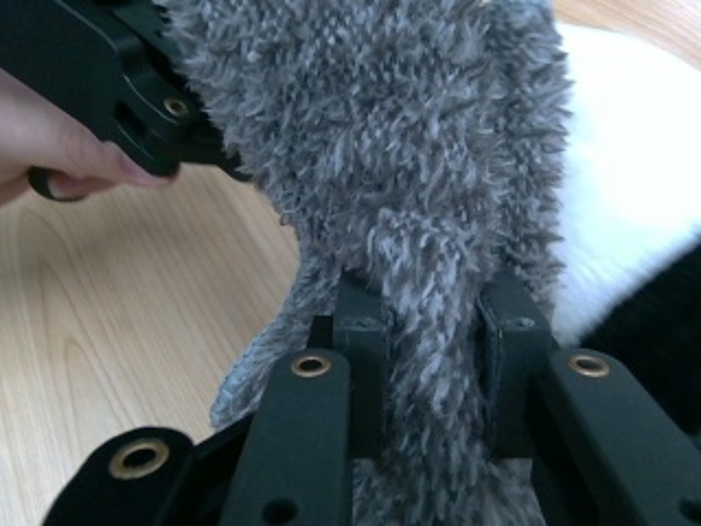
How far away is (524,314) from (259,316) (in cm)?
16.2

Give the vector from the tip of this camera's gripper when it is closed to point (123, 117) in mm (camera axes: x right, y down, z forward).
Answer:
(-76, -45, 18)

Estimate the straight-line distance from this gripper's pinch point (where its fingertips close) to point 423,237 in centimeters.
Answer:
3.2

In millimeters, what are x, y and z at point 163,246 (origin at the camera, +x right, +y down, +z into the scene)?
(-93, -8, 245)

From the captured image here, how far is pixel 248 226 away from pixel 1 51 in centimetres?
12.5

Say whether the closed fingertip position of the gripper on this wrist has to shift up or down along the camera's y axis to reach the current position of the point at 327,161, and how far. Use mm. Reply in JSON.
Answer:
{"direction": "up", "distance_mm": 24}

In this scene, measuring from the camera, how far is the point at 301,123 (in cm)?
8.4

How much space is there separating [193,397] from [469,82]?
0.583ft

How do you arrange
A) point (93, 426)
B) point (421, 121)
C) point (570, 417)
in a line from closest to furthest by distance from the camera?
1. point (570, 417)
2. point (421, 121)
3. point (93, 426)

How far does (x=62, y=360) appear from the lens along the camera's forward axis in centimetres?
22.3

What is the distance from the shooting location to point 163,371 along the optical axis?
0.214 meters

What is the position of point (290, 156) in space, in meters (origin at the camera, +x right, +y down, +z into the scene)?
(-0.010, -0.019, 0.085)

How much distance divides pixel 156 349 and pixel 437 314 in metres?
0.177

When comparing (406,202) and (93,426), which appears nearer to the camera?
(406,202)

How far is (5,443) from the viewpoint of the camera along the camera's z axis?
0.209m

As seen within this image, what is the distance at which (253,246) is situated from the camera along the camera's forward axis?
23.8 cm

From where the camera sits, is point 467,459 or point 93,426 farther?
point 93,426

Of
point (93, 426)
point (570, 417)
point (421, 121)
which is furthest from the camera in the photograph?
point (93, 426)

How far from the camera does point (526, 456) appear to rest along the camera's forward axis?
0.076 metres

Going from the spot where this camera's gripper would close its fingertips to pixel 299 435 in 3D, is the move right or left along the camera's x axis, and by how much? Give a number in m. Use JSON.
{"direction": "left", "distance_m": 0.023}

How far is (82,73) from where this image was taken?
0.127m

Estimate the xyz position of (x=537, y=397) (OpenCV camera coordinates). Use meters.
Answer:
(0.028, 0.020, 0.069)

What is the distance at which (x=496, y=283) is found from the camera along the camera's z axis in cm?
8.5

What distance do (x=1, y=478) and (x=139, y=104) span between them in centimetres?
17.4

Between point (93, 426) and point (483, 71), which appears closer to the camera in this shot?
point (483, 71)

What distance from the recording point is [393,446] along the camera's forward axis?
0.259ft
